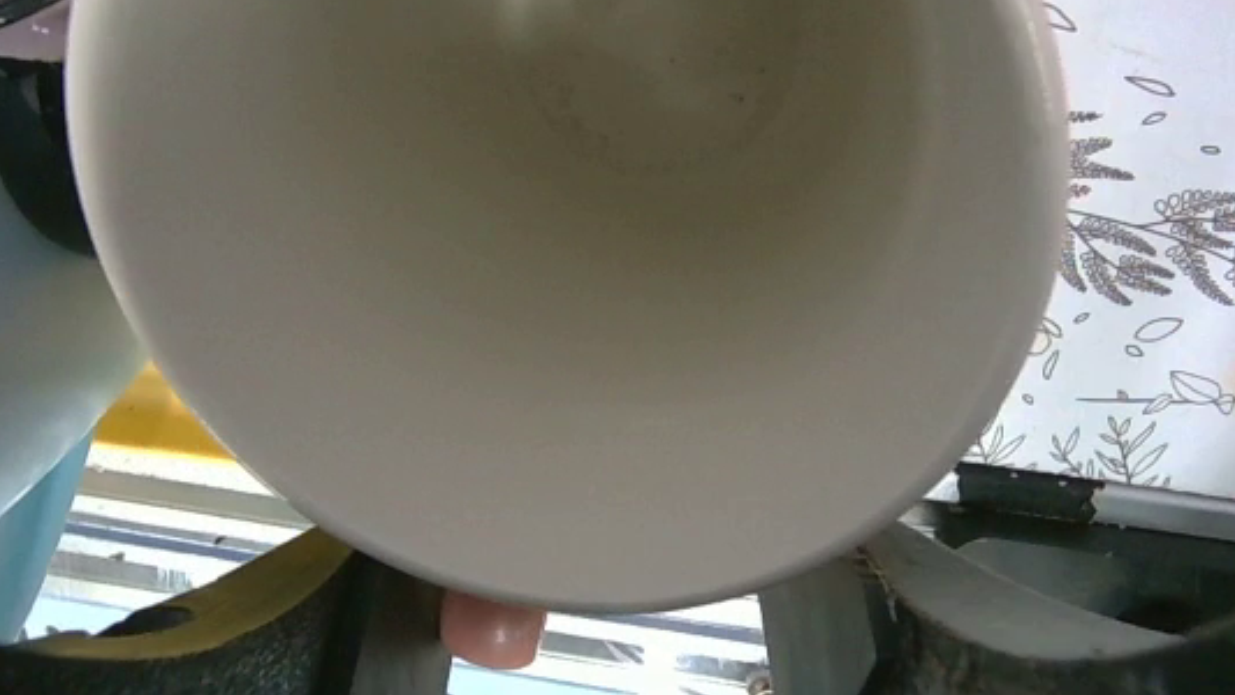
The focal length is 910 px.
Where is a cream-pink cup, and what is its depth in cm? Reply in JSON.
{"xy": [564, 172], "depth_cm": 13.3}
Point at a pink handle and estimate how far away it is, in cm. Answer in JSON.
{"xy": [490, 628], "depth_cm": 11.2}
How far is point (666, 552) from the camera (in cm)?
8.2
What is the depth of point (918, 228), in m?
0.082
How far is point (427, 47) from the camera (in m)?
0.116
